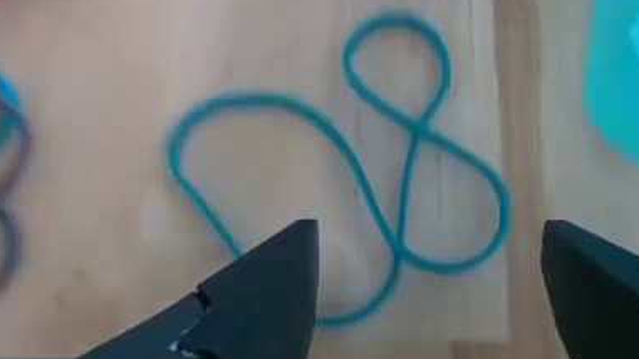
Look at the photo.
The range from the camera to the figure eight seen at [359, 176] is 13.1 cm.
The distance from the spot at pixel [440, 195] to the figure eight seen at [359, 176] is 2.0 cm.
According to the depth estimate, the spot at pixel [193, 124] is 14.1 cm from the camera.
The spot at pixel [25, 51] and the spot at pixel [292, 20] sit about 7.1 cm from each other.
